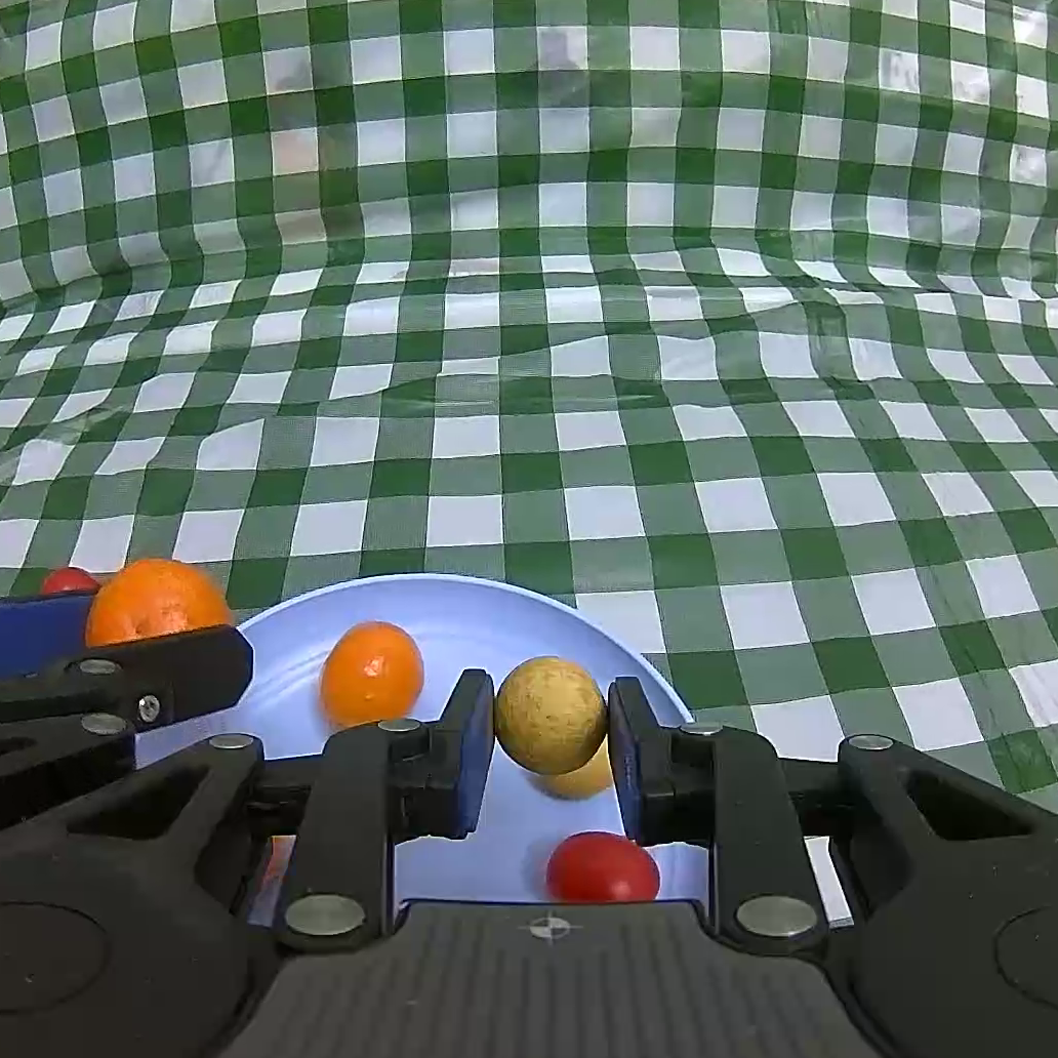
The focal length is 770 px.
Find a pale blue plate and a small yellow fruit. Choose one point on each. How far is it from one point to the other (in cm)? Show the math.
Pale blue plate: pixel (457, 616), depth ≈ 29.0 cm
Small yellow fruit: pixel (552, 714), depth ≈ 13.5 cm
Difference across the image ≈ 3.6 cm
Depth difference = 29.0 − 13.5 = 15.5 cm
Distance = √(difference across the image² + depth difference²) = √(3.6² + 15.5²) = 15.9 cm
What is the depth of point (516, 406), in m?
0.40
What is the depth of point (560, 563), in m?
0.33
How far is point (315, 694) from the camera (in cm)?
27.5
